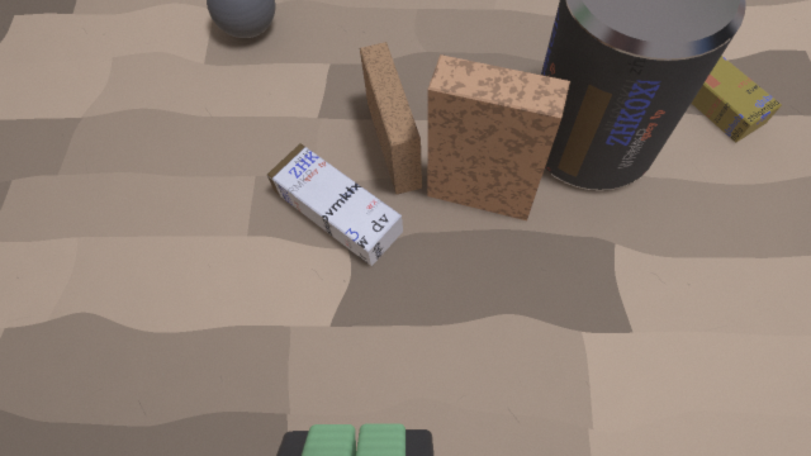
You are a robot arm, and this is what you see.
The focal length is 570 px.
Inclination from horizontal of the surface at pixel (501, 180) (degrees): 90
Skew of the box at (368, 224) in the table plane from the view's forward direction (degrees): 46
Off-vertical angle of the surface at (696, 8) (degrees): 90
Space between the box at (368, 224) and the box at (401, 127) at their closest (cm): 1.5
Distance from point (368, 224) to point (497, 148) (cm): 7.7
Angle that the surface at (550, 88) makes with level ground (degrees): 0
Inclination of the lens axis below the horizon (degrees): 63
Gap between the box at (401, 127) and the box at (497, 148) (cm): 0.5
